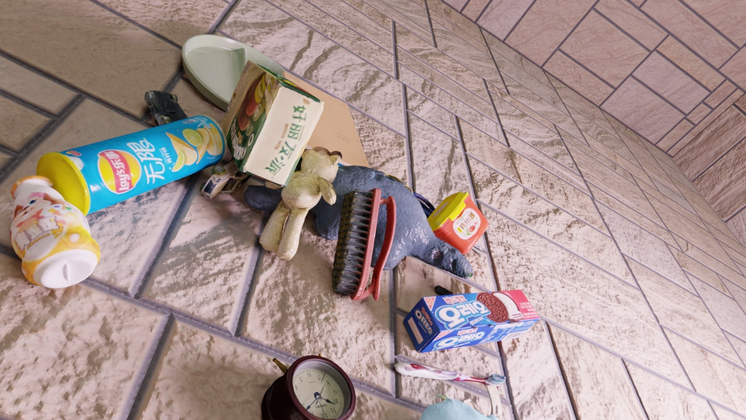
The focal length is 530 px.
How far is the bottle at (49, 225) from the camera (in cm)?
49.4
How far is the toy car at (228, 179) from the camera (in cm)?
70.4
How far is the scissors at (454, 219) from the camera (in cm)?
96.2
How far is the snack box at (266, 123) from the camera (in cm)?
70.9
